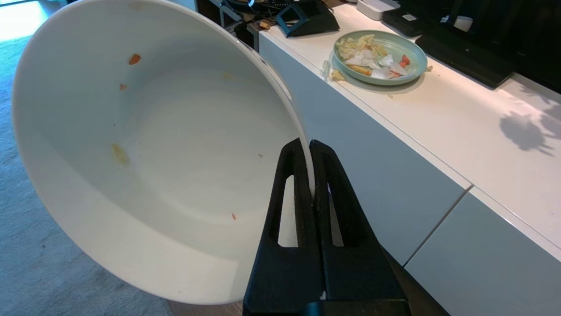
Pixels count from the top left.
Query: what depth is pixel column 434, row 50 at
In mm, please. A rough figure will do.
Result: 710 mm
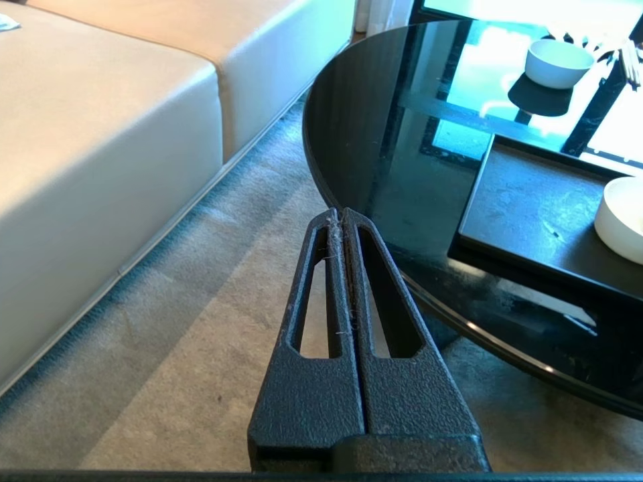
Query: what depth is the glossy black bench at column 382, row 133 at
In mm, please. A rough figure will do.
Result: 672 mm
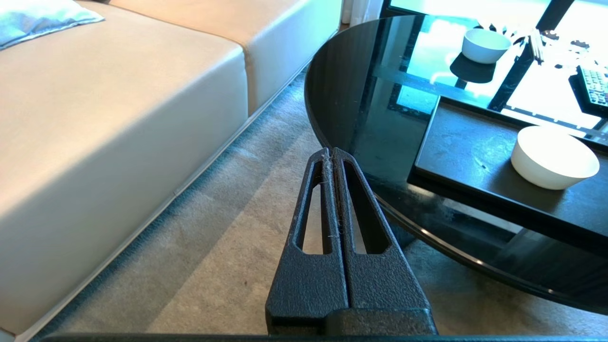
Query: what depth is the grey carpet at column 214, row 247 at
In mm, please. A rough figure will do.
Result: 889 mm
